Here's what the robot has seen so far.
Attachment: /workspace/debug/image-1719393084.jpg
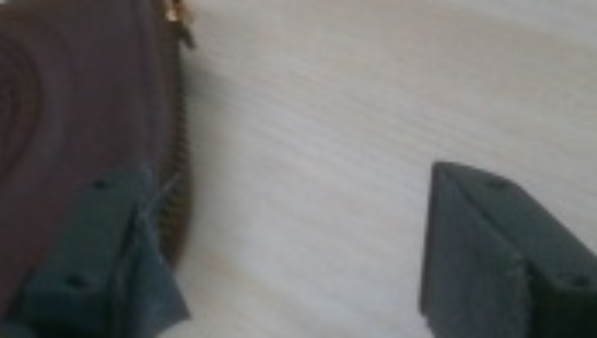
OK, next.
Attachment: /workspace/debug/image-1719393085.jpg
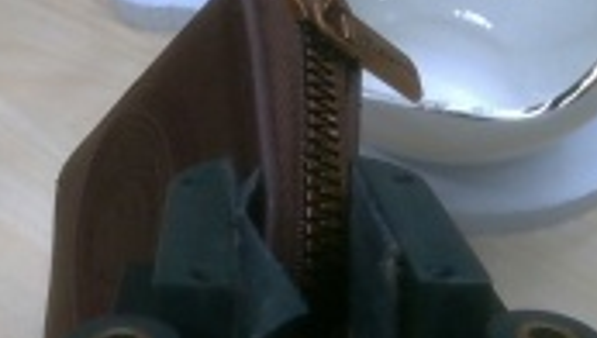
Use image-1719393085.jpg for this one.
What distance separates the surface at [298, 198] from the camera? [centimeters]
10.6

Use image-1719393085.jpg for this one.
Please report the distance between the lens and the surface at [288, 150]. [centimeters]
10.9

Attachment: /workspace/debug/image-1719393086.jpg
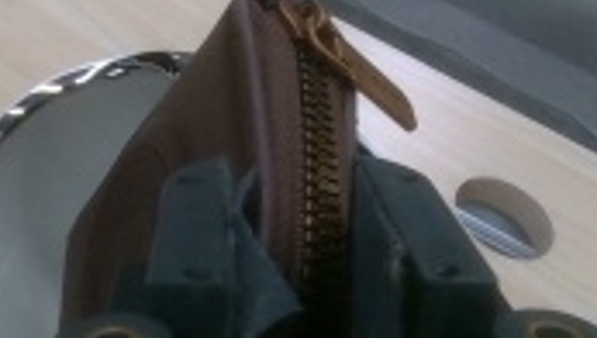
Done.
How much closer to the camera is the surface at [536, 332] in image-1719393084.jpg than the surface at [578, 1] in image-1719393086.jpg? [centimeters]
195.7

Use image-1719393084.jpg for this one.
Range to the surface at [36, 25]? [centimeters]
16.4

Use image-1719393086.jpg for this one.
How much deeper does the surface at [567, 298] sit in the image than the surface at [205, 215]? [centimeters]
25.1

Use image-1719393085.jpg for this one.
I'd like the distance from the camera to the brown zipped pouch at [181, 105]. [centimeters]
14.8

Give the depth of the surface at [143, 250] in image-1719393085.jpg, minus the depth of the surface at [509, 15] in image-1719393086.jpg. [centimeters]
-173.3

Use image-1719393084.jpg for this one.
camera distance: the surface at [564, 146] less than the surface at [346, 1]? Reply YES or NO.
YES.

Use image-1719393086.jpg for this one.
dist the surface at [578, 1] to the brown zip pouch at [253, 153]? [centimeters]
209.9

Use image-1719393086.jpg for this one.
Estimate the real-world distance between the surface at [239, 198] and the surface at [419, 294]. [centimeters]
3.4

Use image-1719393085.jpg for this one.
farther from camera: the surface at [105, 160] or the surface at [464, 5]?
surface at [464, 5]

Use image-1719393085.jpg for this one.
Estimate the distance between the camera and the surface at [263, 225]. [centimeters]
10.7

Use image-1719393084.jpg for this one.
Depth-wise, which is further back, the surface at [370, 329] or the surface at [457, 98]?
surface at [457, 98]

